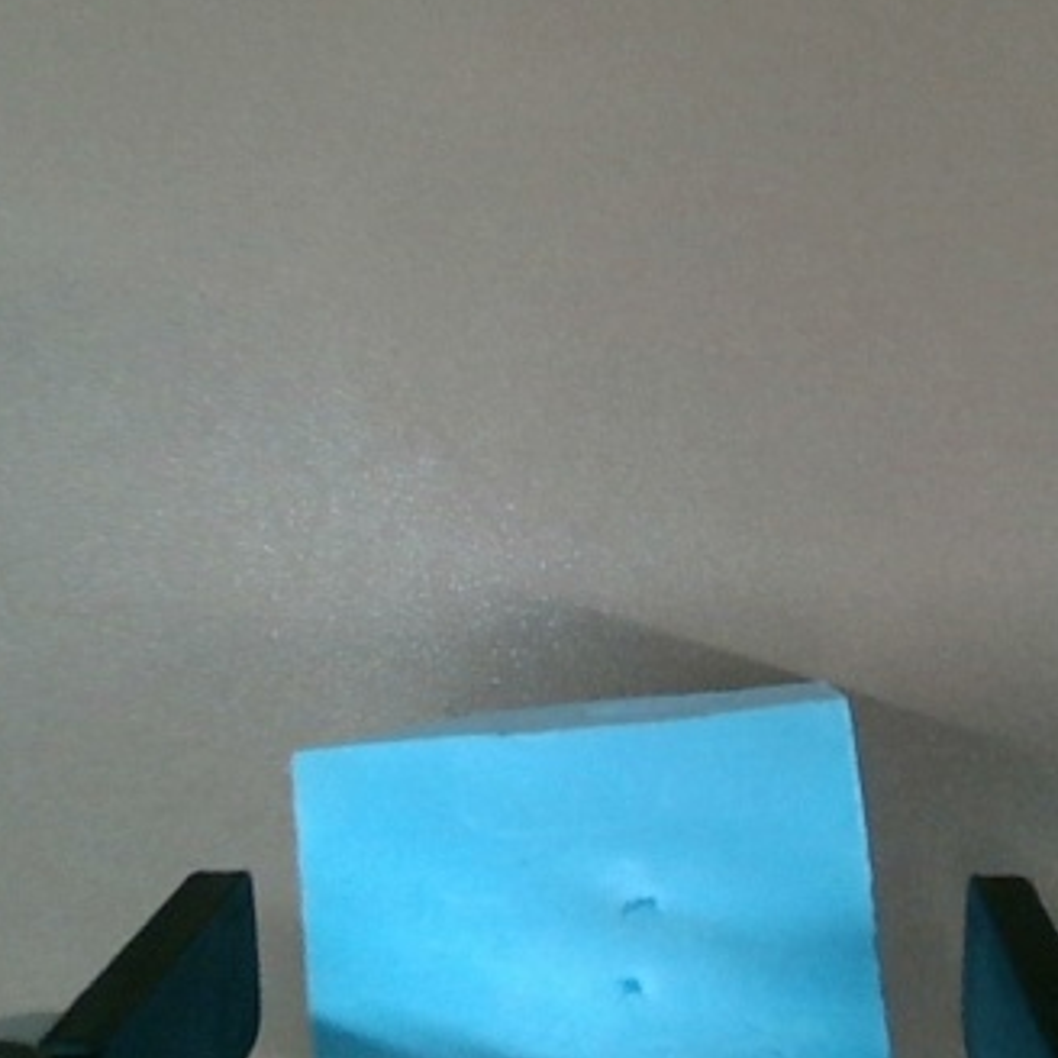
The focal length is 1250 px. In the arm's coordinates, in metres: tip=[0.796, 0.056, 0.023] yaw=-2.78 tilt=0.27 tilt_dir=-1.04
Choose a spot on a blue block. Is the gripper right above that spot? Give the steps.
Blue block: pixel (585, 1049)
Spot straight below the gripper: (609, 950)
Error right in the image ≈ 0.001 m
Error up in the image ≈ -0.004 m
Image right, in the arm's axes = (cos(yaw), sin(yaw)) = (cos(-2.78), sin(-2.78)) = (-0.935, -0.354)
Image up, in the arm's axes = (-sin(yaw), cos(yaw)) = (0.354, -0.935)
Move = error right × image right + error up × image up = 0.001 × (-0.935, -0.354) + (-0.004) × (0.354, -0.935) = (-0.002, 0.003) m
Goal = tip + move = (0.796, 0.056) + (-0.002, 0.003) = (0.794, 0.059) m
Length of the move = √((-0.002)² + 0.003²) = 0.004 m
Lined up (within 0.02 m)? 0.004 < 0.02, so yes
